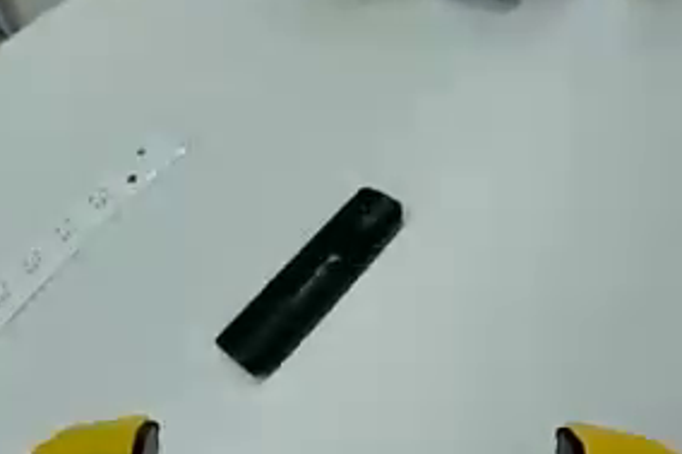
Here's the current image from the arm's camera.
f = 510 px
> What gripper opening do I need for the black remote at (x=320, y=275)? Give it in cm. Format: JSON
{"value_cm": 3.9}
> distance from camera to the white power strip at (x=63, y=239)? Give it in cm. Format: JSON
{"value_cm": 38.1}
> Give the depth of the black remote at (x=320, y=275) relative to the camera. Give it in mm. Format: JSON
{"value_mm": 319}
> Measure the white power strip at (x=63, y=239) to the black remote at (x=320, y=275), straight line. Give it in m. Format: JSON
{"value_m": 0.239}
